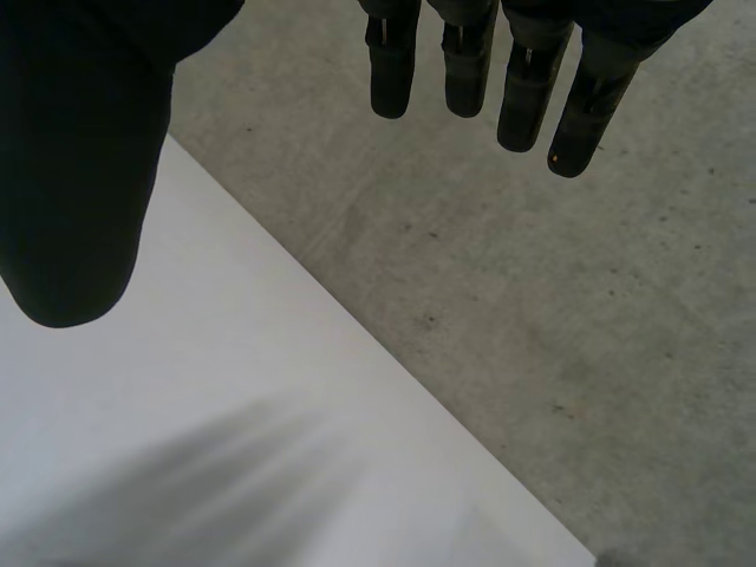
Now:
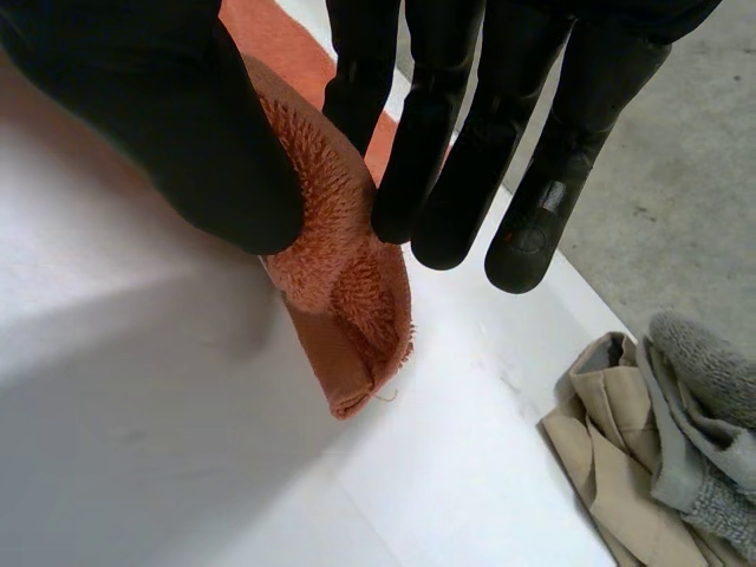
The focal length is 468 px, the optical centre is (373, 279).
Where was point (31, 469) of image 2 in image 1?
out of view
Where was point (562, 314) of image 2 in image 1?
[506, 548]
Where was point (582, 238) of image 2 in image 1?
[510, 437]
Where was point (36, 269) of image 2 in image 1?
out of view
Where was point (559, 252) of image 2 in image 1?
[489, 453]
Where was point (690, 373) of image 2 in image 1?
out of view
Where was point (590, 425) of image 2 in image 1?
out of view
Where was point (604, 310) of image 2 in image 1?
[543, 514]
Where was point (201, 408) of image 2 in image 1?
out of view
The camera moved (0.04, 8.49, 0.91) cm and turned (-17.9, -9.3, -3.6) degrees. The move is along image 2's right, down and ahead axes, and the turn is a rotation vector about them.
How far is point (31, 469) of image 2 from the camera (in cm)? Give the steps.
Same point in image 1: out of view, so can't triangulate
Depth by eye ≈ 11.3 cm
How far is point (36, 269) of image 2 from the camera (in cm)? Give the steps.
Same point in image 1: out of view, so can't triangulate
Depth by eye ≈ 14.3 cm
